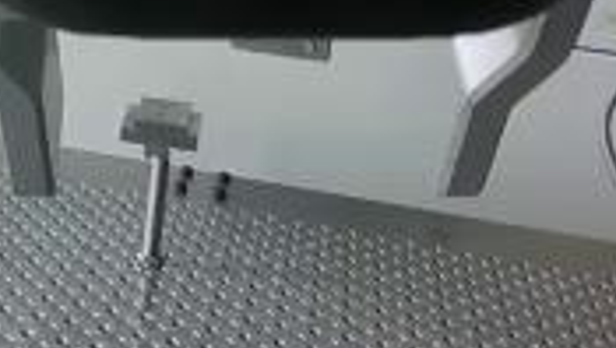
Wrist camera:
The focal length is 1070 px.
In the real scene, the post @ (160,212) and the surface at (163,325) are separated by 0.083 meters, point to point.
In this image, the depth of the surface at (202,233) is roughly 0.738 meters.
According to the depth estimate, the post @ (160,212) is 0.678 meters from the camera.
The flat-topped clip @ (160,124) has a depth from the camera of 0.606 meters.
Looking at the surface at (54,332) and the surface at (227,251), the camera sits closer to the surface at (54,332).
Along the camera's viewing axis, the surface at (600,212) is 1.313 meters out.
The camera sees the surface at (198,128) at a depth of 0.623 meters.
